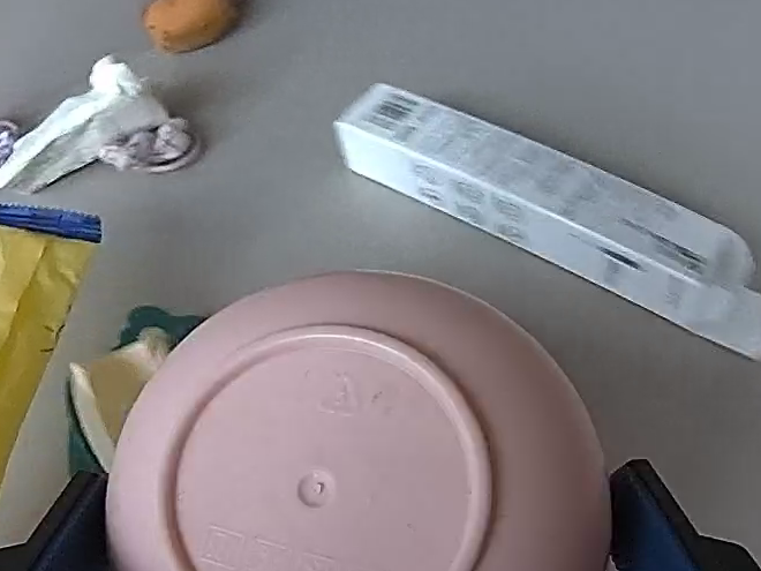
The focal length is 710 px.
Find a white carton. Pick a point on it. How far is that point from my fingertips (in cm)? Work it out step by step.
Where the fingertips would meet: at (364, 484), depth ~ 12.9 cm
White carton: at (547, 194), depth ~ 19.9 cm
Forward = object depth - fingertip depth = 19.9 - 12.9 = 7.0 cm
Right of the fingertips ~ 5.4 cm
Down from the fingertips ~ -6.4 cm
Straight-line distance = sqrt(forward**2 + right**2 + down**2) = sqrt(7.0**2 + 5.4**2 + (-6.4)**2) = 10.9 cm
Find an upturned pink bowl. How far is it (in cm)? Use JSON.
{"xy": [349, 518], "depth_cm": 9.4}
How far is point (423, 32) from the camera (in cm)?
30.4
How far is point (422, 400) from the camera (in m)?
0.099
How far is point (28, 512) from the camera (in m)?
0.191
